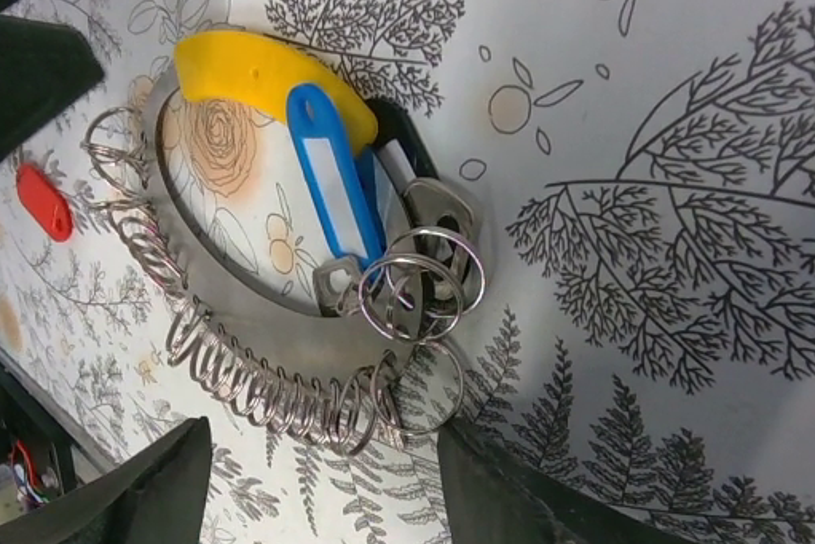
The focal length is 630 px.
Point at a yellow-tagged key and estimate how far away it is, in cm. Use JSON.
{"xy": [244, 67], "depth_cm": 15.6}
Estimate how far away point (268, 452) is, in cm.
21.7
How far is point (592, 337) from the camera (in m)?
0.119
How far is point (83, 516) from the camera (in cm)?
8.7
